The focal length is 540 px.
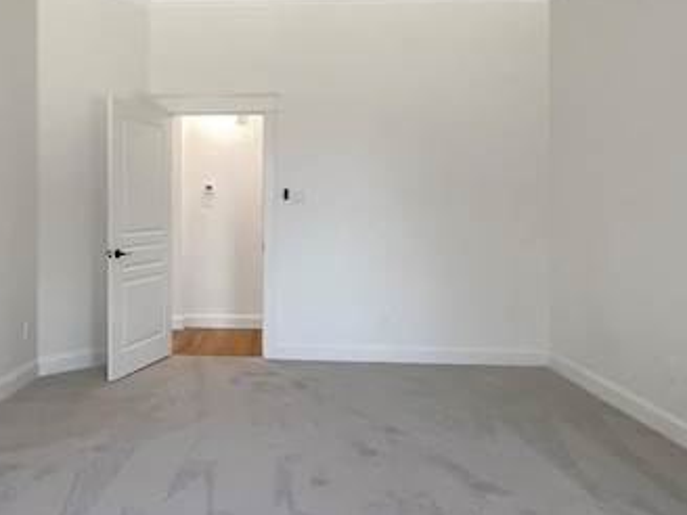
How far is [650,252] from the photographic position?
3.49 m

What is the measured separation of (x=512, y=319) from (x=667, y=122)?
1899mm

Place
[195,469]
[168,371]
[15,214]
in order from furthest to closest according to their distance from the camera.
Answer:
[168,371]
[15,214]
[195,469]

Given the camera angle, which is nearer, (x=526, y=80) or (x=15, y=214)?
(x=15, y=214)

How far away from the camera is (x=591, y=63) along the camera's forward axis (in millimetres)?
4018

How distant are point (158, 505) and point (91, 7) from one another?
3.51 meters

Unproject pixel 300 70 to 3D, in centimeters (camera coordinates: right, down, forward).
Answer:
(-38, -154, 436)

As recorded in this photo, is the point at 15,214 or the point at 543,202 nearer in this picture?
the point at 15,214

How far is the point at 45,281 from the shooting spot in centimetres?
361

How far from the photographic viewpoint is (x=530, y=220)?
184 inches

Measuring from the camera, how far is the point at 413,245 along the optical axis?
4.56 metres

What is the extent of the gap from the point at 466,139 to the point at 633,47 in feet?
4.21

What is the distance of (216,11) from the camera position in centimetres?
423

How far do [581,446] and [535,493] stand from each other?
2.19 feet

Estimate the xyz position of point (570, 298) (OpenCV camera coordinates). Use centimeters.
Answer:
(157, 27, 440)

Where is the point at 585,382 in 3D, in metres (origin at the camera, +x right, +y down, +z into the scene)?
(1.56, 0.82, 4.19)

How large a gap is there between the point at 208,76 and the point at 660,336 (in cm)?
350

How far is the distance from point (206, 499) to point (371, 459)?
88 cm

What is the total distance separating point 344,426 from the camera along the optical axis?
10.6 feet

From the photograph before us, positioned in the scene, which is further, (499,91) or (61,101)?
(499,91)

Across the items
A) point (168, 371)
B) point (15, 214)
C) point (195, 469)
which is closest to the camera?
point (195, 469)

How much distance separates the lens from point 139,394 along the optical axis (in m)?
3.46

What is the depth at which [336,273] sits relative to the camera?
14.9ft
